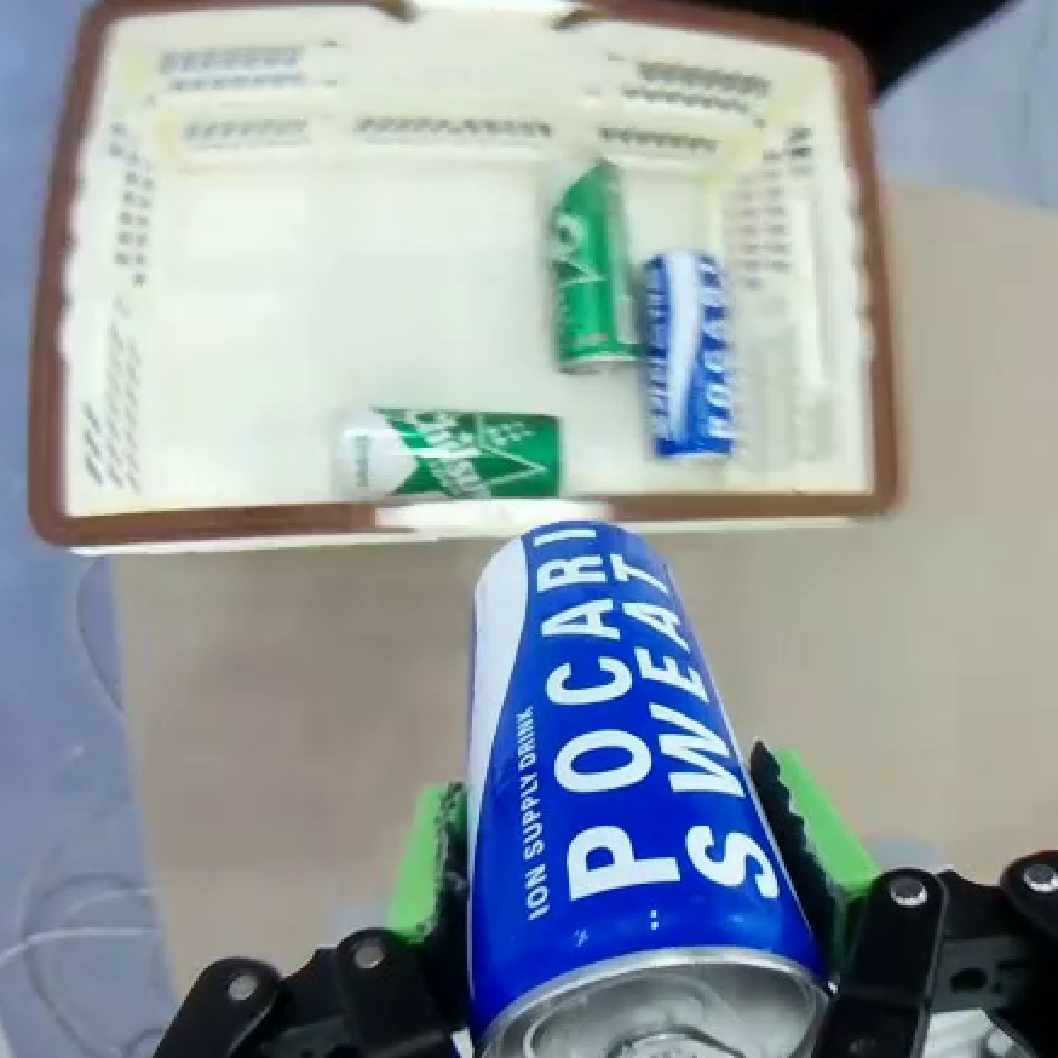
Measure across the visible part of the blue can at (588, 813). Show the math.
Physical span ≈ 4.5 cm
Endpoints: (471, 817), (759, 809)
Span in the image = √((759 - 471)² + (817 - 809)²) = 288 px
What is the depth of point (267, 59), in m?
0.363
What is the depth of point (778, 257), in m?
0.490
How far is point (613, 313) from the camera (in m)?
0.516
